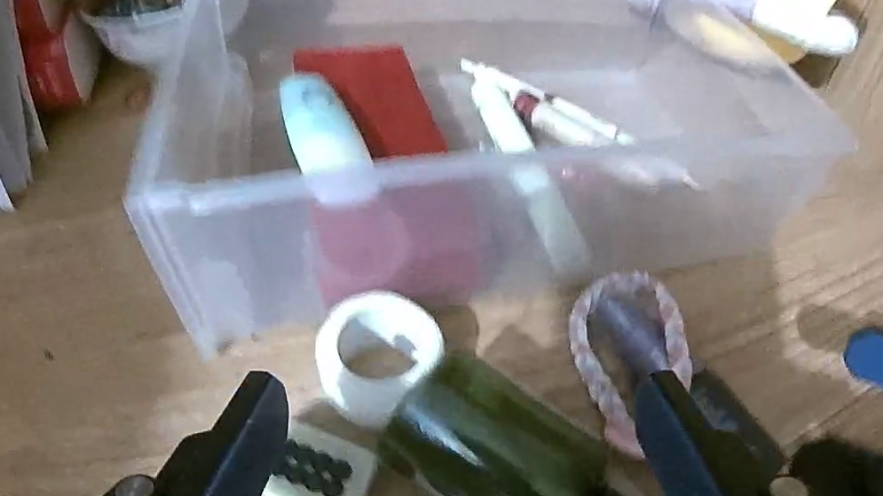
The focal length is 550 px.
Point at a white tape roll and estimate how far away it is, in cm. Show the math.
Position in the image: (375, 318)
Opposite edges: (330, 401), (414, 302)
Size in pixels = sqrt((414 - 330)^2 + (401 - 302)^2) = 130 px
True size: about 4.0 cm
Distance from the camera = focal length * true size / size in pixels = 550 * 4.0 / 130 = 16.9 cm
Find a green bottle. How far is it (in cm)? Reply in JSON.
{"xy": [469, 437], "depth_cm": 12.9}
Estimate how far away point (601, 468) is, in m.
0.13
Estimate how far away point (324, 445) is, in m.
0.14
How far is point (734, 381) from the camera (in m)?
0.19
